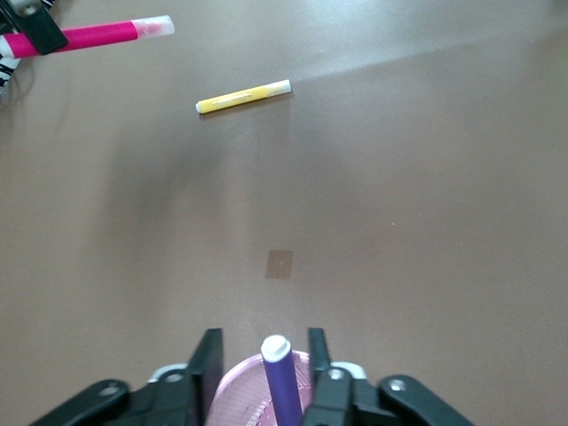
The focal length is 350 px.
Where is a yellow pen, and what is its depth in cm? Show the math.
Location: (279, 88)
Endpoints: (196, 108), (290, 85)
Apparent span = sqrt((290 - 196)^2 + (108 - 85)^2) = 97 px
Actual span ≈ 13.4 cm
Depth = focal length * actual span / apparent span = 350 * 13.4 / 97 = 48.4 cm
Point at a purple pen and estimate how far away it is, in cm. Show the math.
Location: (277, 348)
Endpoints: (268, 383), (295, 378)
Apparent span = sqrt((295 - 268)^2 + (383 - 378)^2) = 27 px
Actual span ≈ 1.3 cm
Depth = focal length * actual span / apparent span = 350 * 1.3 / 27 = 16.9 cm
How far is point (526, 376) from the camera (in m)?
0.24
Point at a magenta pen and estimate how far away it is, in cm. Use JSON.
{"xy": [121, 31], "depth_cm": 37.4}
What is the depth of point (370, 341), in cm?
27.5
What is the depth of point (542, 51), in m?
0.44
